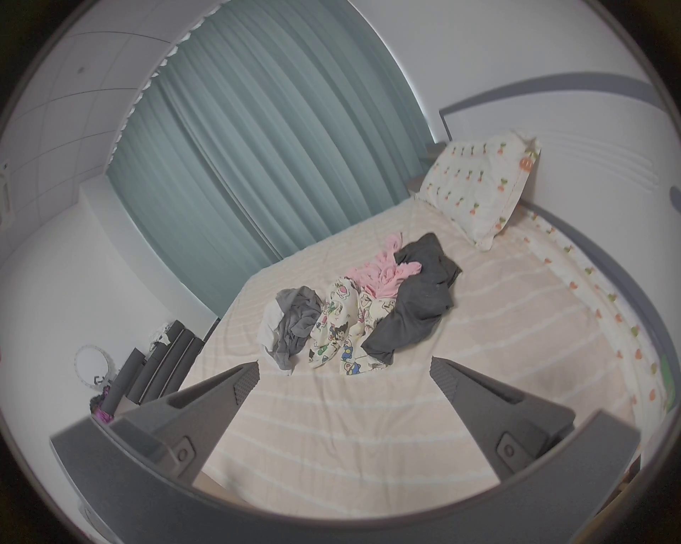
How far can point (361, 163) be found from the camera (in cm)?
127.8

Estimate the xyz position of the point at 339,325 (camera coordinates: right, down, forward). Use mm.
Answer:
(-2, 152, 510)

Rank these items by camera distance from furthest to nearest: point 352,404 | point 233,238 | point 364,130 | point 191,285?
point 191,285, point 233,238, point 364,130, point 352,404

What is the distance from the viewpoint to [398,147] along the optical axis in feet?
4.092

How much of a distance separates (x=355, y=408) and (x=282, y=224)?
5.120ft

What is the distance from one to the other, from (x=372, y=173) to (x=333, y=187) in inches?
12.88

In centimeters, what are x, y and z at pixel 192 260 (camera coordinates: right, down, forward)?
(-183.6, -14.2, 190.3)

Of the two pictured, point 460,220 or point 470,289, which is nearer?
point 470,289

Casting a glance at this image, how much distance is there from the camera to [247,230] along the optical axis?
164.1cm

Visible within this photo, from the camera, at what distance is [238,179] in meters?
1.370

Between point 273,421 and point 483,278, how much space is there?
2.318 ft

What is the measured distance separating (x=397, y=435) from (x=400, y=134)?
1689mm

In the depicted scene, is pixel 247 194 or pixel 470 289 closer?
pixel 470 289

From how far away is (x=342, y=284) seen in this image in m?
0.602

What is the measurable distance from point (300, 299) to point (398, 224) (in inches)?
24.96

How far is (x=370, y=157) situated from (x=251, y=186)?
1021 mm

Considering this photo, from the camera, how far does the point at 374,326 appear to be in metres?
0.477

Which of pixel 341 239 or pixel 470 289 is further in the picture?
pixel 341 239

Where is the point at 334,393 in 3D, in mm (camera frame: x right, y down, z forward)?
(-15, 305, 410)

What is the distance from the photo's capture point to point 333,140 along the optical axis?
1191 millimetres

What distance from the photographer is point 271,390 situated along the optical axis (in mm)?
509

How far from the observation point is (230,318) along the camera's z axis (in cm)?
118.0

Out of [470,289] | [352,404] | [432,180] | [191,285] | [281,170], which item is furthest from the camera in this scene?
[191,285]
